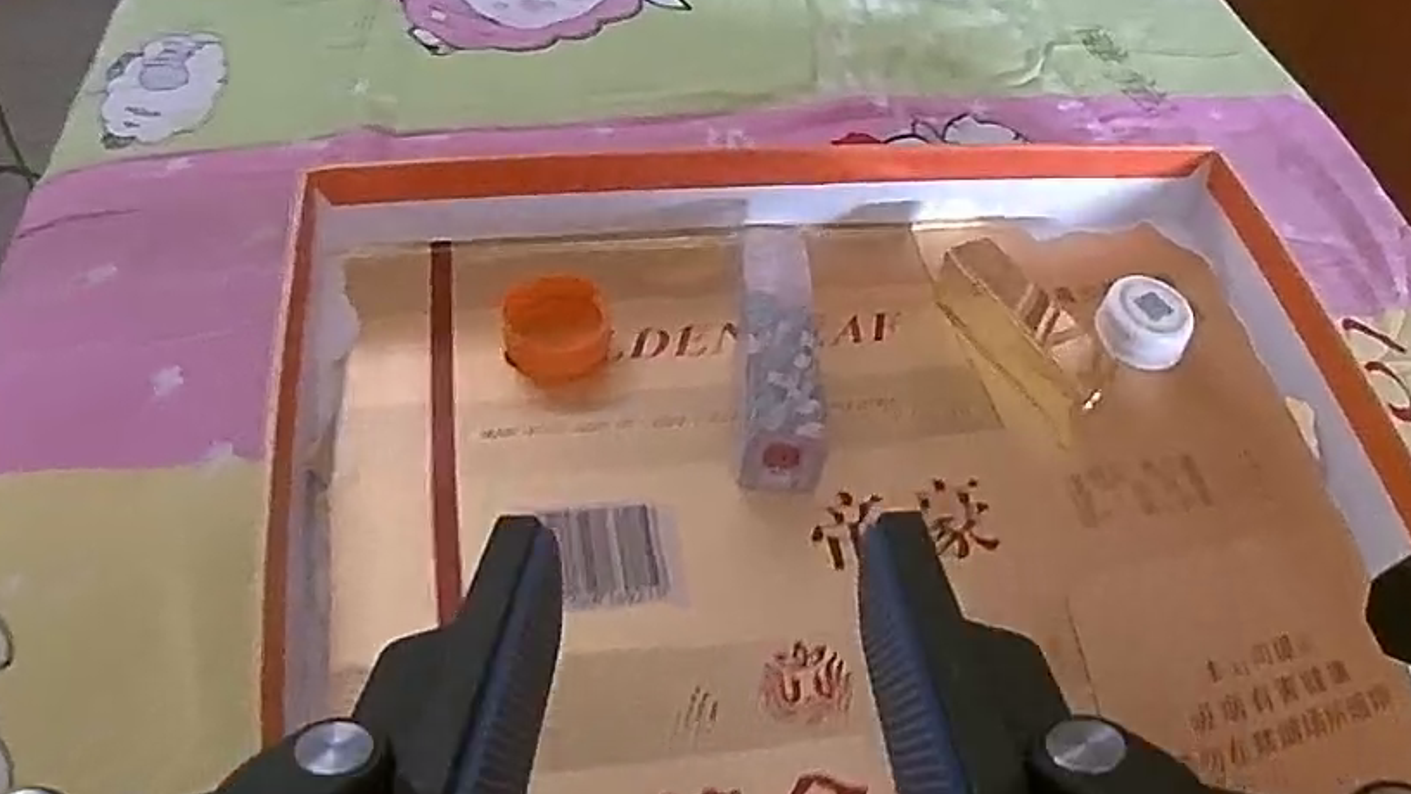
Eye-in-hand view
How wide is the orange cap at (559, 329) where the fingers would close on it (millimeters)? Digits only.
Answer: 29
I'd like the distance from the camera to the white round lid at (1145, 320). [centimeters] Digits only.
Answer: 30.5
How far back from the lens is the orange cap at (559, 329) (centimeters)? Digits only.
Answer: 29.0
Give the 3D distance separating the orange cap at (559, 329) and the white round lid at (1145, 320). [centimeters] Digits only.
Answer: 17.4
